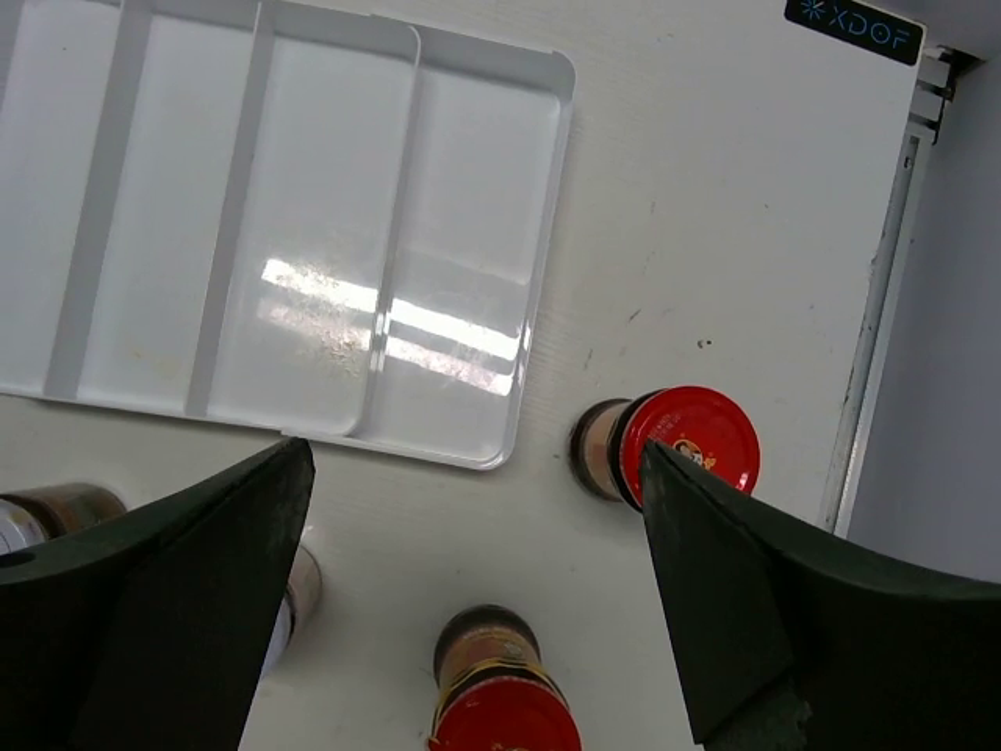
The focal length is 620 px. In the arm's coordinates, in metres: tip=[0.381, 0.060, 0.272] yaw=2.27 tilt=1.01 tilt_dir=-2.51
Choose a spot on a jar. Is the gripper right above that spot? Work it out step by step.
Jar: pixel (690, 418)
Going straight down, the gripper lands at: (453, 456)
Error right in the image ≈ 0.106 m
Error up in the image ≈ 0.017 m
Image right, in the arm's axes = (cos(yaw), sin(yaw)) = (cos(2.27), sin(2.27)) = (-0.644, 0.765)
Image up, in the arm's axes = (-sin(yaw), cos(yaw)) = (-0.765, -0.644)
Move = error right × image right + error up × image up = 0.106 × (-0.644, 0.765) + 0.017 × (-0.765, -0.644) = (-0.081, 0.070) m
New position = tip + move = (0.381, 0.060) + (-0.081, 0.070) = (0.300, 0.130) m
Length of the move = √((-0.081)² + 0.070²) = 0.107 m
Lined up (within 0.02 m)? 0.107 ≥ 0.02, so no
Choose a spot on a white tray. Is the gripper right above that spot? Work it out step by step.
White tray: pixel (276, 210)
Going straight down, the gripper lands at: (453, 456)
Error right in the image ≈ -0.119 m
Error up in the image ≈ 0.159 m
Image right, in the arm's axes = (cos(yaw), sin(yaw)) = (cos(2.27), sin(2.27)) = (-0.644, 0.765)
Image up, in the arm's axes = (-sin(yaw), cos(yaw)) = (-0.765, -0.644)
Move = error right × image right + error up × image up = -0.119 × (-0.644, 0.765) + 0.159 × (-0.765, -0.644) = (-0.045, -0.193) m
New position = tip + move = (0.381, 0.060) + (-0.045, -0.193) = (0.336, -0.133) m
Length of the move = √((-0.045)² + (-0.193)²) = 0.198 m
Lined up (within 0.02 m)? 0.198 ≥ 0.02, so no
